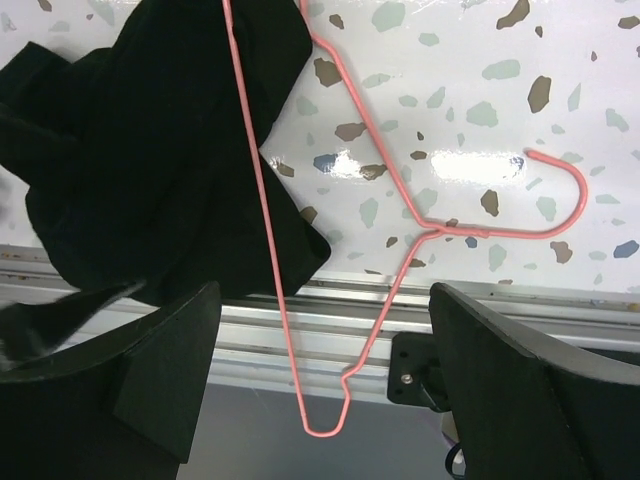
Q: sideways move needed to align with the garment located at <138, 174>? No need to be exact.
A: 12 centimeters to the left
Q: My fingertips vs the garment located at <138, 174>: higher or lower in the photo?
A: lower
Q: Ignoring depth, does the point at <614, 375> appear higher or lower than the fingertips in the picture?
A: lower
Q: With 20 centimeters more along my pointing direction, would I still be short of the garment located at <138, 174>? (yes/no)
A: no
